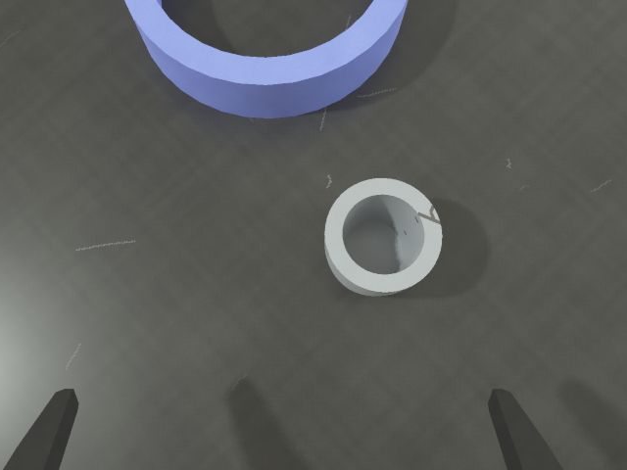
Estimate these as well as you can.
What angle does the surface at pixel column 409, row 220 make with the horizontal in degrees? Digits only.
87
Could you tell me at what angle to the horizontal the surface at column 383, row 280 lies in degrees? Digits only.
0
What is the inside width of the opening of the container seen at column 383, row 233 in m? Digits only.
0.022
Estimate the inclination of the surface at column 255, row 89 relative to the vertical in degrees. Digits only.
1
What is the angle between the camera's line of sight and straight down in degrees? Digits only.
12
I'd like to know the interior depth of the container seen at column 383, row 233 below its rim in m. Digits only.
0.024
